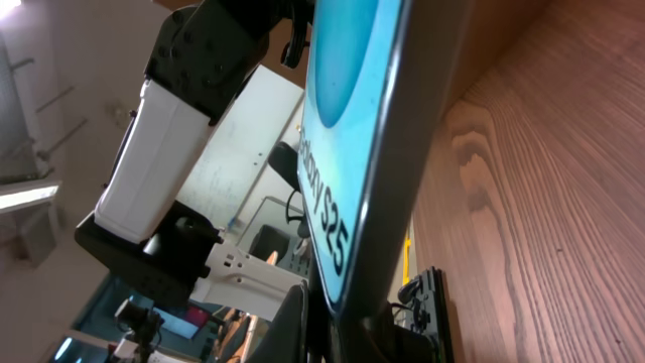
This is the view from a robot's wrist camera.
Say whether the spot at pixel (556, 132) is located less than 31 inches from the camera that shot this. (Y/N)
Y

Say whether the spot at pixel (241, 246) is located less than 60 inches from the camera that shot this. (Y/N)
N

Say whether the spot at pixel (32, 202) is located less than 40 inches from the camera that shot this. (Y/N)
N

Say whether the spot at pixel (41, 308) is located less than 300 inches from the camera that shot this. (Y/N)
Y

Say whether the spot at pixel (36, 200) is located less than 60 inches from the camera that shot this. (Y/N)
N

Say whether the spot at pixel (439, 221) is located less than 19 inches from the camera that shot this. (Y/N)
N

